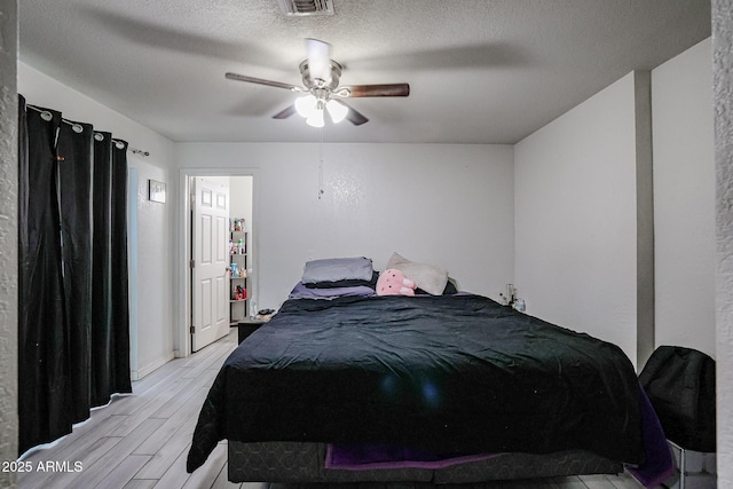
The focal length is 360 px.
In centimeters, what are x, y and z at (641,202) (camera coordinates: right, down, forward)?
(178, -27, 232)

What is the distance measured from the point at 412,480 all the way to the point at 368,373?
0.53 m

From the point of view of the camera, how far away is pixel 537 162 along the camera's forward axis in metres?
3.59

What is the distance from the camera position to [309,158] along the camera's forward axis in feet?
12.9

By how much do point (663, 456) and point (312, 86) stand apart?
2.55 metres

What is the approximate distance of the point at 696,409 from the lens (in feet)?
5.68

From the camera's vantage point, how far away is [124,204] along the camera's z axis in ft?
9.62

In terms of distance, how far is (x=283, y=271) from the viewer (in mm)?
3930

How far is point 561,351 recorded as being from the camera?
171 cm

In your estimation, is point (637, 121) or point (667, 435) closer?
point (667, 435)

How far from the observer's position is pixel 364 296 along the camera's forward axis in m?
3.19

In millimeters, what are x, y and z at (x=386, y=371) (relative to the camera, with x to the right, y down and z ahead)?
(88, 560, 1580)

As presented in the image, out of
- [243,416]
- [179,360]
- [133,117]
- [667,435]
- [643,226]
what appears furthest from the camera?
[179,360]

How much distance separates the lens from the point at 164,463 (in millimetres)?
1971

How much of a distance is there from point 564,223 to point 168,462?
3.35 m

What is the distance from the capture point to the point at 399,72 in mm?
2350

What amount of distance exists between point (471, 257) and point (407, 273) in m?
0.91

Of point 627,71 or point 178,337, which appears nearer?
point 627,71

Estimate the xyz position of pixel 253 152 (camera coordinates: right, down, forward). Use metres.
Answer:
(-1.23, -1.00, 3.93)

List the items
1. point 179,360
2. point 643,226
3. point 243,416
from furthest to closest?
point 179,360 → point 643,226 → point 243,416

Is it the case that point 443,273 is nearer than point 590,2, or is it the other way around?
point 590,2

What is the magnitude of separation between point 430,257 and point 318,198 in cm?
139

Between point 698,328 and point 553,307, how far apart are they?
1326 millimetres
